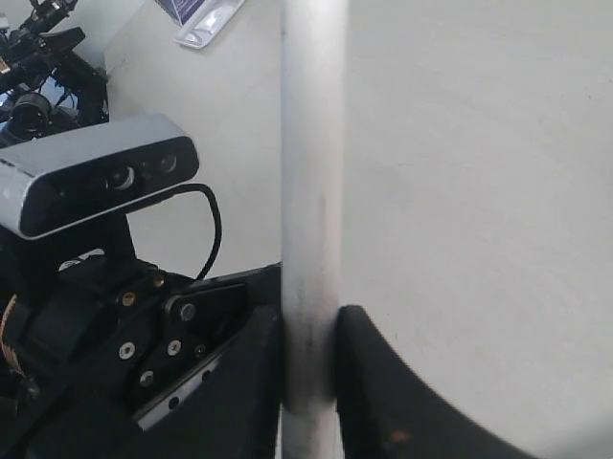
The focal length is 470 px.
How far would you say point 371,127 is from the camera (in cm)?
46.9

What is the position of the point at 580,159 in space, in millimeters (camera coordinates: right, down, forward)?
(178, -33, 307)

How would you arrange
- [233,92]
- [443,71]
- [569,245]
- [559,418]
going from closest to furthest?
[559,418], [569,245], [443,71], [233,92]

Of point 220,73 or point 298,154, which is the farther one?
point 220,73

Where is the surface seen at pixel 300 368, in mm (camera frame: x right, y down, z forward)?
(-1, 33, 100)

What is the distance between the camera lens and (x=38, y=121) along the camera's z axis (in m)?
0.886

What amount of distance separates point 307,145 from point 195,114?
73.5 cm

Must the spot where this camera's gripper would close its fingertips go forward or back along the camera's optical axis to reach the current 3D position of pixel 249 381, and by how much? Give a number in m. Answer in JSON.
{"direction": "back", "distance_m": 0.039}

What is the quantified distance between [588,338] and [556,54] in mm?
233

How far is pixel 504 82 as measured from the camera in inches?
15.37

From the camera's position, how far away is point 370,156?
1.456ft

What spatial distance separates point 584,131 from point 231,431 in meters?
0.329

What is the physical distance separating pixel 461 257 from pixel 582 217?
0.075 metres

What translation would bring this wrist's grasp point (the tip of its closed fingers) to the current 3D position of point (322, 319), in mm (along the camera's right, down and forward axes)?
(2, -11, -21)

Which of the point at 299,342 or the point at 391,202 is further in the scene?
the point at 391,202

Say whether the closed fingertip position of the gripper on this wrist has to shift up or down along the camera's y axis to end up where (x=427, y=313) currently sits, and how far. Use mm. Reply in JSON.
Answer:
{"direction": "down", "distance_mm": 34}

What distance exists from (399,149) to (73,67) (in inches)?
46.66

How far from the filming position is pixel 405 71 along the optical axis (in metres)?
0.487

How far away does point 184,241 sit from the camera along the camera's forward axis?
22.45 inches

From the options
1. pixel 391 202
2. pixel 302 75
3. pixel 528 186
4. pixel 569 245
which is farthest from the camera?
pixel 391 202

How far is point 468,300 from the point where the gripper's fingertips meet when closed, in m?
0.206

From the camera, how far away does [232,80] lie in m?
0.769

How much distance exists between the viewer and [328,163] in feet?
0.312

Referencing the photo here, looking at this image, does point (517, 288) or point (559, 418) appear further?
point (517, 288)

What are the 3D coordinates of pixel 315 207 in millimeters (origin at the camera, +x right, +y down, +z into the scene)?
(2, -1, 96)

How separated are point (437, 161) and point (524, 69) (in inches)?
3.98

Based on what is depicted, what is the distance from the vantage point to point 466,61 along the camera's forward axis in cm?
43.6
